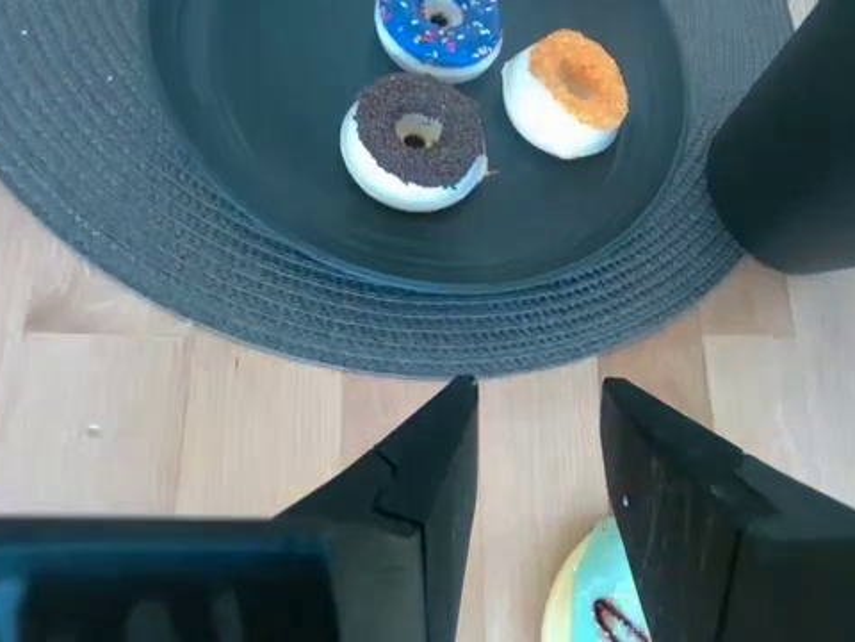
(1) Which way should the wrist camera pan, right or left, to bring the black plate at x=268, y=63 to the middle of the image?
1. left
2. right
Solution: 1
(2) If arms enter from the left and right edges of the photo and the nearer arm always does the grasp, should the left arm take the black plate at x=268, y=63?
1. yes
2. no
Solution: 1
